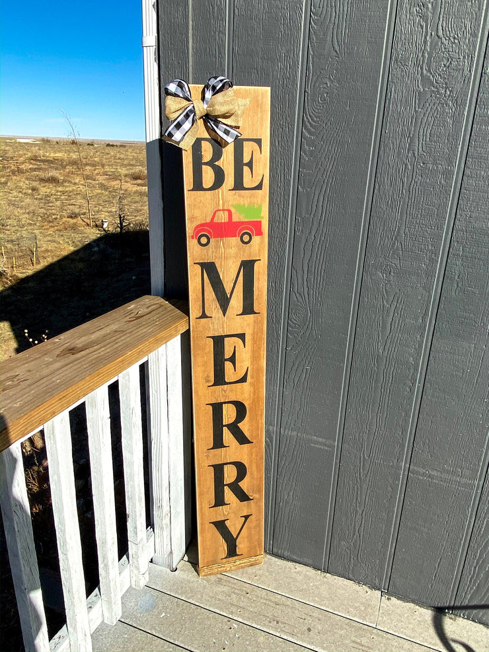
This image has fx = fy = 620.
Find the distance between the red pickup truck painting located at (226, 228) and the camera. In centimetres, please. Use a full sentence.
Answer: From the lens, the red pickup truck painting located at (226, 228) is about 190.1 cm away.
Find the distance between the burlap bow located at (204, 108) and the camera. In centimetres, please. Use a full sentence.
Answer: From the lens, the burlap bow located at (204, 108) is about 175.3 cm away.
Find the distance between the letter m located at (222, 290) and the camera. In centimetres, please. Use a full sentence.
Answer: From the lens, the letter m located at (222, 290) is about 196.9 cm away.
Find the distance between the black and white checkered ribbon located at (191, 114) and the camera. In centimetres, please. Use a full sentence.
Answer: From the lens, the black and white checkered ribbon located at (191, 114) is about 173.3 cm away.
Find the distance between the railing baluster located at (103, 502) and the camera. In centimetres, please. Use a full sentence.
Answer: From the lens, the railing baluster located at (103, 502) is about 187.4 cm away.
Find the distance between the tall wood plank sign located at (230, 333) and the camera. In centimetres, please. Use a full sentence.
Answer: From the lens, the tall wood plank sign located at (230, 333) is about 202.4 cm away.
